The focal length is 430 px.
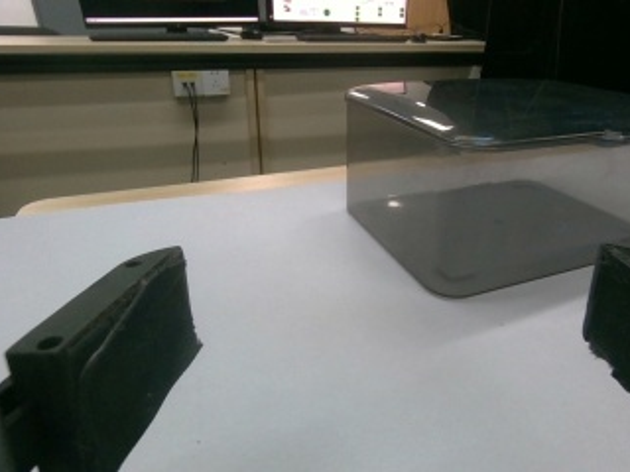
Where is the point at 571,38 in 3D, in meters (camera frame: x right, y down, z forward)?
(0.802, -0.619, 1.272)

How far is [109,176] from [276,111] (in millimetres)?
588

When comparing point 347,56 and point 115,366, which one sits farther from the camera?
point 347,56

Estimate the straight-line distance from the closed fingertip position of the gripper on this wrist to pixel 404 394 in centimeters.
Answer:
11.1

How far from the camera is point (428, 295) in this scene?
266 mm

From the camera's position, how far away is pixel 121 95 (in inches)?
51.62

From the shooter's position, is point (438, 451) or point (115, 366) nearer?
point (115, 366)

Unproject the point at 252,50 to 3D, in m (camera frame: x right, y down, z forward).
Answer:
(-0.183, -0.558, 1.295)

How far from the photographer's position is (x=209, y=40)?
1471 mm

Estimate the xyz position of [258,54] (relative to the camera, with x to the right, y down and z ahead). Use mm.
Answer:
(-168, -554, 1314)

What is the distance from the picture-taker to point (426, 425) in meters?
0.183

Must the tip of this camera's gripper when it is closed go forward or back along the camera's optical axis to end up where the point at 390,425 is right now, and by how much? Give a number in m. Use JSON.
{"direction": "forward", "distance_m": 0.071}

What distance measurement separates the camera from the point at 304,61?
4.290 ft

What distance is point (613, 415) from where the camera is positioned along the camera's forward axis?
18.3 centimetres

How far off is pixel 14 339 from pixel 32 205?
266 mm

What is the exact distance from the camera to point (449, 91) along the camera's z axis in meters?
0.325

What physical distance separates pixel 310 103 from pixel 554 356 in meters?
1.449

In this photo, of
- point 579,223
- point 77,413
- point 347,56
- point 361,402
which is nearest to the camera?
point 77,413

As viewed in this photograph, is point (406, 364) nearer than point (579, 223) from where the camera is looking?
Yes

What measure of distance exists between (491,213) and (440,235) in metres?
0.031

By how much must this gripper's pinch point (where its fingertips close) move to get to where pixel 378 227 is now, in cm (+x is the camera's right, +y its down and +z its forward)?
(3.1, -1.4, 20.8)

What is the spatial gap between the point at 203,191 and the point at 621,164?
1.269ft

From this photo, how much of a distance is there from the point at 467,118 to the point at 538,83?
0.592 ft

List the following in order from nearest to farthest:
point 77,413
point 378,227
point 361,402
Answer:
point 77,413 → point 361,402 → point 378,227

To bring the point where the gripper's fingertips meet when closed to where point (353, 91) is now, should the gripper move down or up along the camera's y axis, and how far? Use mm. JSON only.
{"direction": "up", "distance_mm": 118}

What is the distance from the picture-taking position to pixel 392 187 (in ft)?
0.949

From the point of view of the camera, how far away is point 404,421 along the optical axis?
18.4 centimetres
